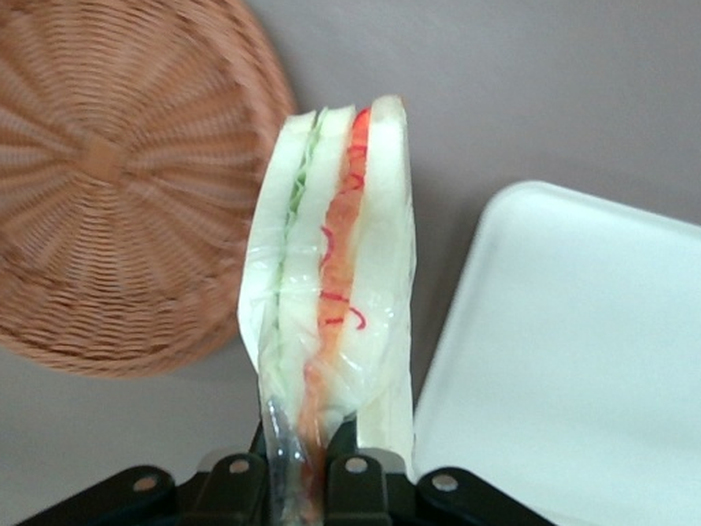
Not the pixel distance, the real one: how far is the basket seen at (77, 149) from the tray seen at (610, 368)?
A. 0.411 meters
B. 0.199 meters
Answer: A
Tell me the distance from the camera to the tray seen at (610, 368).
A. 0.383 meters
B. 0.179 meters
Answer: A
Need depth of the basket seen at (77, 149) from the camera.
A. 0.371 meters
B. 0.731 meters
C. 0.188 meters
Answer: A
